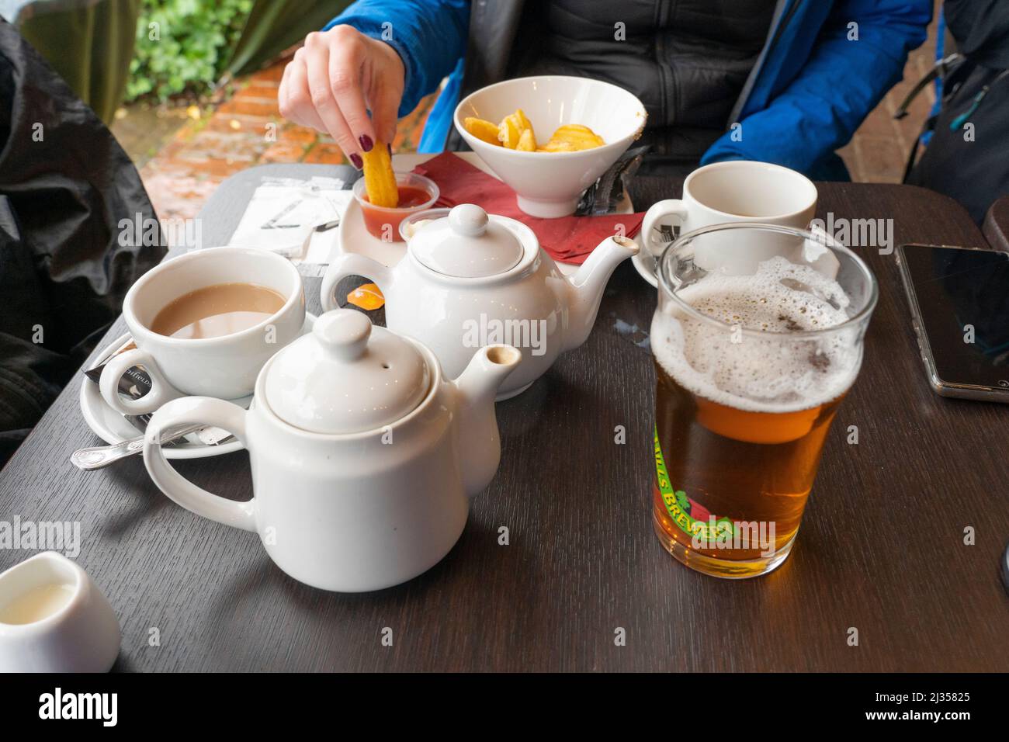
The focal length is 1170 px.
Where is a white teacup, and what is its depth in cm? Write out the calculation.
Location: (208, 352)
Endpoints: (103, 395), (296, 269)
Size in pixels = √((296 − 103)² + (395 − 269)²) = 230 px
True size ≈ 11.9 cm
Distance = focal length × true size ÷ size in pixels = 1170 × 11.9 ÷ 230 = 60.5 cm
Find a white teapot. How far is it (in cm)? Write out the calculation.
Location: (352, 452)
Endpoints: (161, 487), (494, 427)
Size in pixels = √((494 − 161)² + (487 − 427)²) = 338 px
True size ≈ 14.7 cm
Distance = focal length × true size ÷ size in pixels = 1170 × 14.7 ÷ 338 = 50.9 cm
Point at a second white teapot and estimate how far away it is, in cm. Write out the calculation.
Location: (487, 292)
Endpoints: (327, 277), (599, 301)
Size in pixels = √((599 − 327)² + (301 − 277)²) = 273 px
True size ≈ 14.2 cm
Distance = focal length × true size ÷ size in pixels = 1170 × 14.2 ÷ 273 = 60.9 cm
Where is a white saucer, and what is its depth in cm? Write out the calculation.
Location: (397, 249)
Endpoints: (342, 228), (626, 195)
Size in pixels = √((626 − 342)² + (228 − 195)²) = 286 px
True size ≈ 19.0 cm
Distance = focal length × true size ÷ size in pixels = 1170 × 19.0 ÷ 286 = 77.7 cm
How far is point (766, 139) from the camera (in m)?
0.943
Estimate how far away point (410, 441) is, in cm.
49.9
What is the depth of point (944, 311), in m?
0.692
